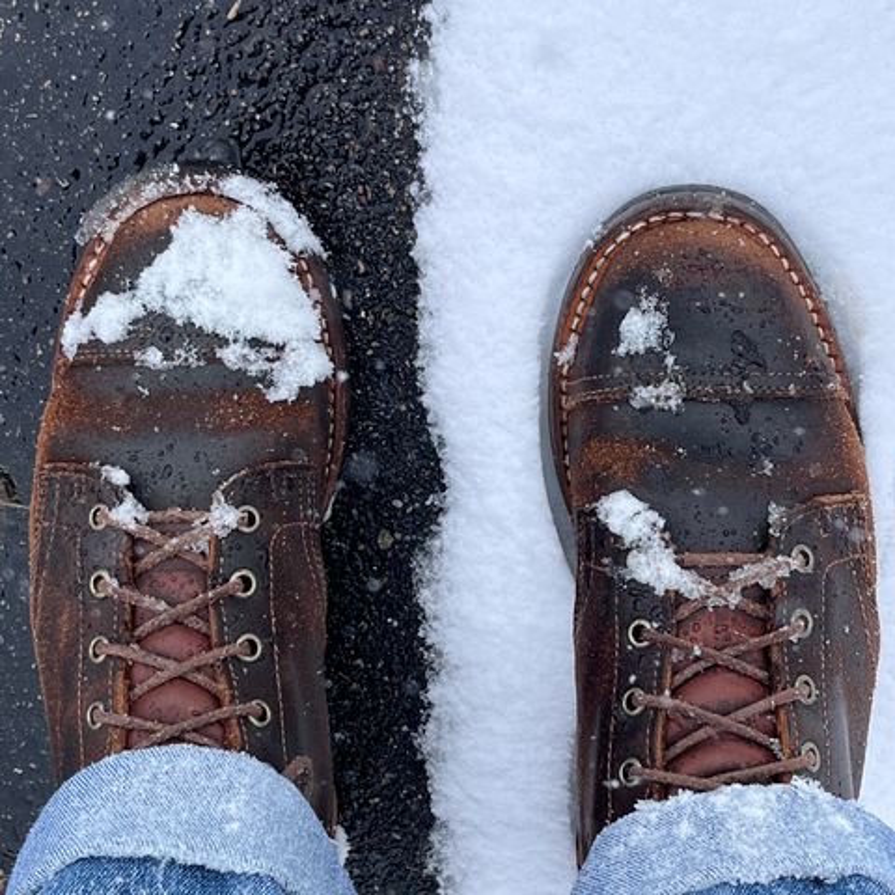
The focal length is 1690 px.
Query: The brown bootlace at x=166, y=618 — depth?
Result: Looks like 57.7 cm.
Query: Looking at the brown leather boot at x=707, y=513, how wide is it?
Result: The brown leather boot at x=707, y=513: about 10.4 cm.
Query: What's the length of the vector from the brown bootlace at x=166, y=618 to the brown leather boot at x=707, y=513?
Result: Around 18.9 cm.
